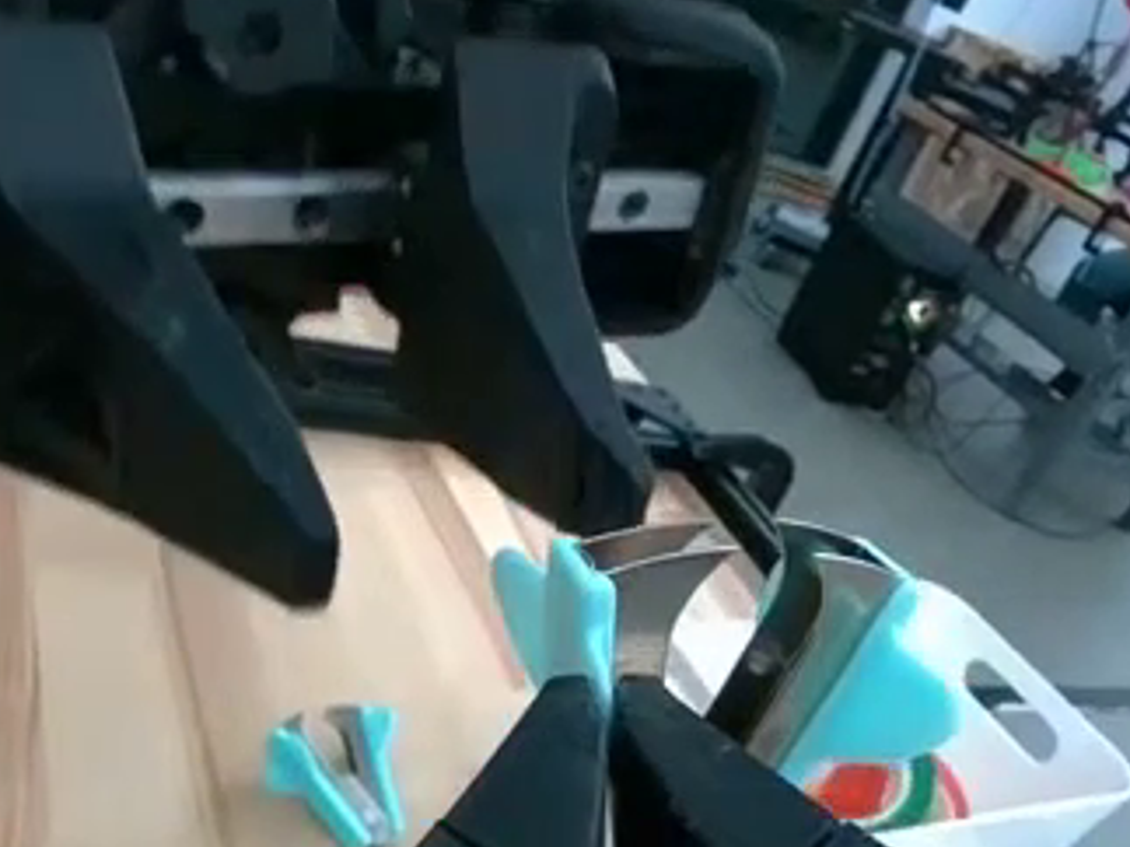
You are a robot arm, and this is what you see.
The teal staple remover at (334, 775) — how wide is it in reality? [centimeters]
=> 4.2 cm.
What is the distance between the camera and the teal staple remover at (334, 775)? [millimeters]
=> 405 mm.
